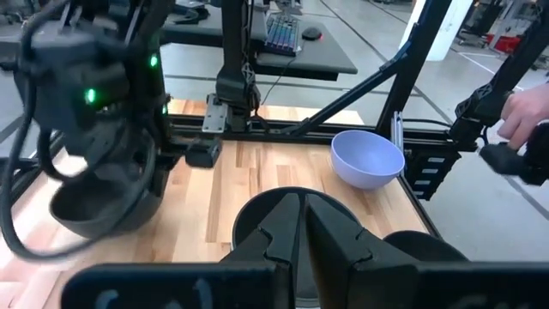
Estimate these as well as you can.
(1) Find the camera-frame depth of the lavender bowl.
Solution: 24.5 inches.
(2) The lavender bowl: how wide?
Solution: Probably around 5.8 inches.
